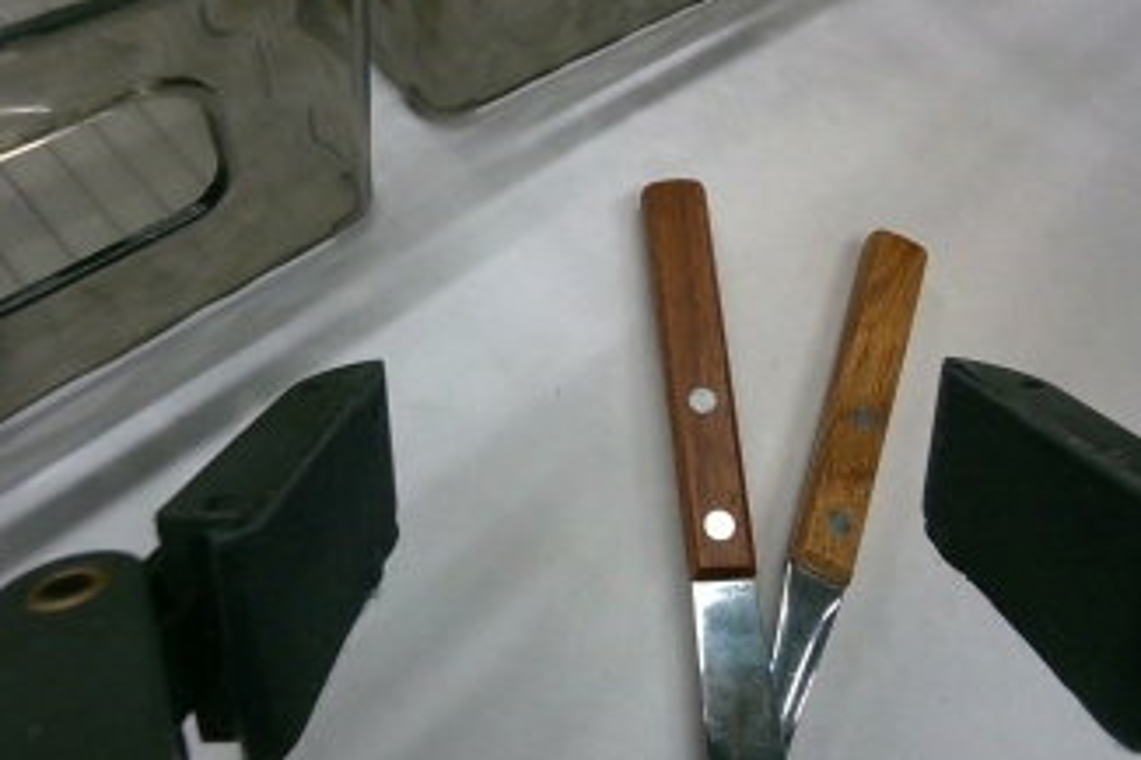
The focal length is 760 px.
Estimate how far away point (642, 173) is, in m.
0.205
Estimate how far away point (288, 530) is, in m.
0.069
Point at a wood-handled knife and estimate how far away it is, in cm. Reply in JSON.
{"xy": [743, 730], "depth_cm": 13.9}
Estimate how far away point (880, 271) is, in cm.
19.5
